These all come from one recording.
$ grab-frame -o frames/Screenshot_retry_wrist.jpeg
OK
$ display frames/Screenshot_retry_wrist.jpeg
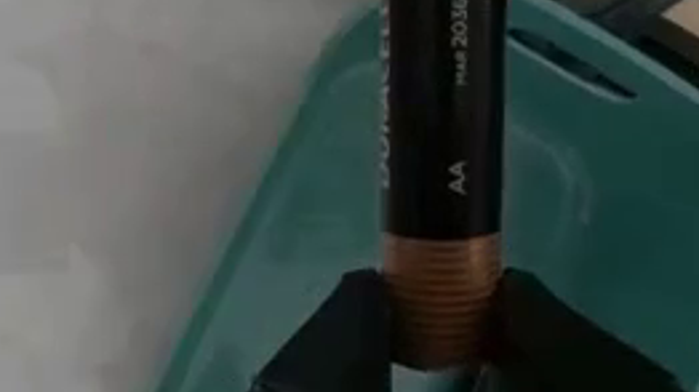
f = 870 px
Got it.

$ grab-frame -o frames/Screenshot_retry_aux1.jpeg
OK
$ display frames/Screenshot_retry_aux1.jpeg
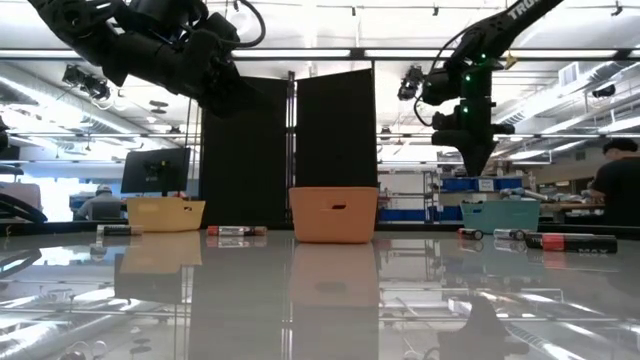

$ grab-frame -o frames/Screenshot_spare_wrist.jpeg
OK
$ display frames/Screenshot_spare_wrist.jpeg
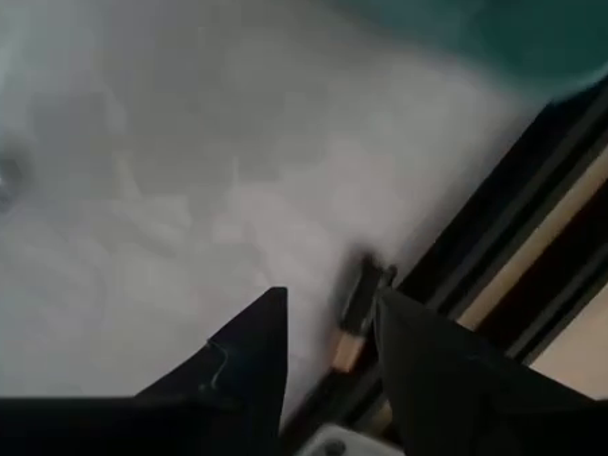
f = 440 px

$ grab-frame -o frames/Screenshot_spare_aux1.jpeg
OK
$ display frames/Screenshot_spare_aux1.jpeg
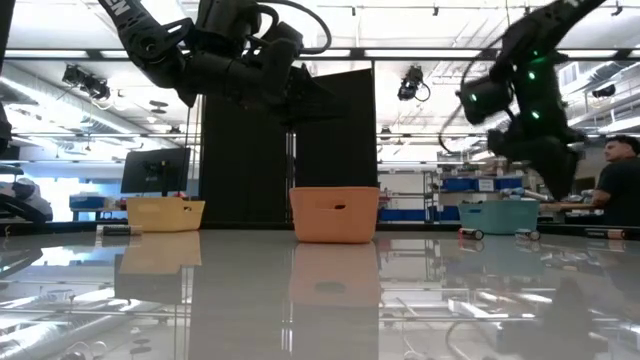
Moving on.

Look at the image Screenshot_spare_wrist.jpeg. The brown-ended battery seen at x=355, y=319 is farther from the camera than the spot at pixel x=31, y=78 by 5.3 cm.
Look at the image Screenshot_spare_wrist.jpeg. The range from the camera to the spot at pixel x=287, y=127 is 15.5 cm.
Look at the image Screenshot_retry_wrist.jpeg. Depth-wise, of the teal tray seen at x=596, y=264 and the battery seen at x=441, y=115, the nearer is the battery.
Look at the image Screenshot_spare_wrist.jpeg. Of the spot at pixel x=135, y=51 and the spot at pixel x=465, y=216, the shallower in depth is the spot at pixel x=135, y=51.
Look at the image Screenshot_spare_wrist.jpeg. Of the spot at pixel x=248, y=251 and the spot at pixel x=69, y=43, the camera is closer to the spot at pixel x=69, y=43.
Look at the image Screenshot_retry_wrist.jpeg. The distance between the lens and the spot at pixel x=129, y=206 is 22.0 cm.
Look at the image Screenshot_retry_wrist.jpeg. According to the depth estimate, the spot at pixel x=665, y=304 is 21.6 cm from the camera.
